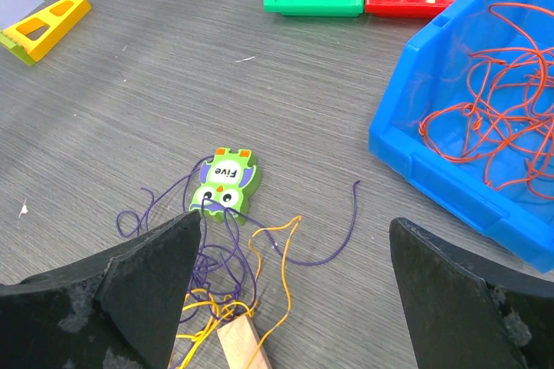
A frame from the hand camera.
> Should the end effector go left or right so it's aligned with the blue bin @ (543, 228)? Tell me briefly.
Right, no doubt.
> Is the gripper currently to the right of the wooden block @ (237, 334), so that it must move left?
Yes.
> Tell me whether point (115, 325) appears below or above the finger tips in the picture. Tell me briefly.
Point (115, 325) appears below the finger tips in the picture.
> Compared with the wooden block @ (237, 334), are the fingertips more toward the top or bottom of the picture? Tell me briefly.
The fingertips are nearer the top of the picture than the wooden block @ (237, 334).
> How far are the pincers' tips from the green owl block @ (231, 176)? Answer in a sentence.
The fingertips are 16.5 cm from the green owl block @ (231, 176).
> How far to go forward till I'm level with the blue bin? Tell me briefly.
The blue bin: 2.6 cm.
